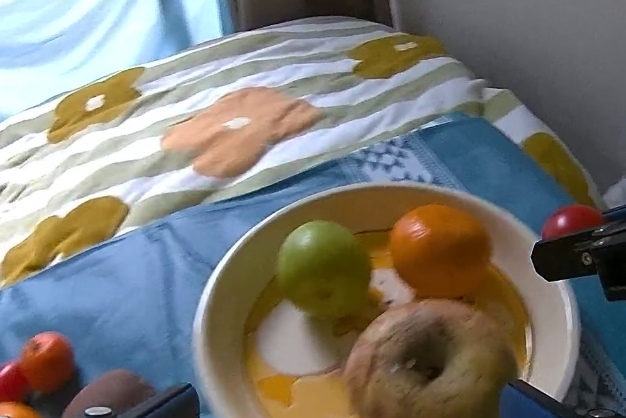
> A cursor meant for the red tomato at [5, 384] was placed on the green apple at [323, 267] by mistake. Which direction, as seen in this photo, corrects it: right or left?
Left
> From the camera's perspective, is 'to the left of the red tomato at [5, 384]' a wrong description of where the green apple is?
Yes
